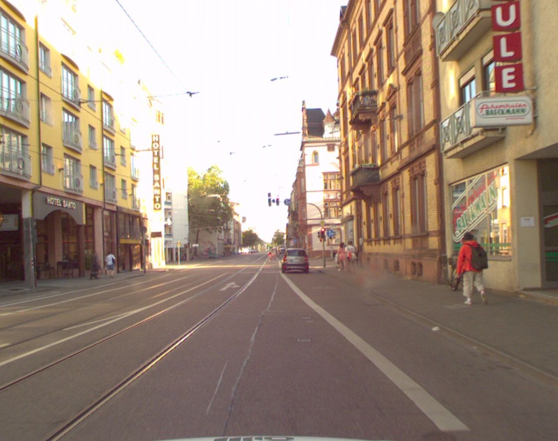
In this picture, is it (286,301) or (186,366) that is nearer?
(186,366)

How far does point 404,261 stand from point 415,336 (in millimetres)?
12602

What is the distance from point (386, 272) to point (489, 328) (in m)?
14.6

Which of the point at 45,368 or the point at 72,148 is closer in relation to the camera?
the point at 45,368

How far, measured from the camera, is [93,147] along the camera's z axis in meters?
34.6

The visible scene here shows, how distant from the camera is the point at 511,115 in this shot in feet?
36.3

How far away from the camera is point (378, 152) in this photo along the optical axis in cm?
2677

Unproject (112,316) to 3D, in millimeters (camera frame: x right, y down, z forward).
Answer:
(-4709, 2665, 13642)

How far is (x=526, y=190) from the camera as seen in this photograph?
12.1 metres

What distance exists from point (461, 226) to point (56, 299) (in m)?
16.3

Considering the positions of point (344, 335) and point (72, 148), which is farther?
point (72, 148)

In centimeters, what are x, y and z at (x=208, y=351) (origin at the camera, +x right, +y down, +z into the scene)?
(-118, 215, 811)

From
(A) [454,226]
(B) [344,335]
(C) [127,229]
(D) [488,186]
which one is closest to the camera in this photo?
(B) [344,335]

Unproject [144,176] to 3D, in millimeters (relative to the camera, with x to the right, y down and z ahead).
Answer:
(-13250, -4147, 48351)

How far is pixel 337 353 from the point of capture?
7.71 meters

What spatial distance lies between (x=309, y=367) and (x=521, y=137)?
7983 millimetres

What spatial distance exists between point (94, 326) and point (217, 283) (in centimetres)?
1242

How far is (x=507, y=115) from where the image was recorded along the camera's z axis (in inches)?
435

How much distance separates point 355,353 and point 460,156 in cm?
964

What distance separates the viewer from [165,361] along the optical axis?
7.60 metres

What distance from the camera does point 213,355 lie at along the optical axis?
782cm

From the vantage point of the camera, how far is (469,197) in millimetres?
15124

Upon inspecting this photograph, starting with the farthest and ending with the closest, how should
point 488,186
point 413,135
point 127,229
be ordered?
point 127,229 > point 413,135 > point 488,186
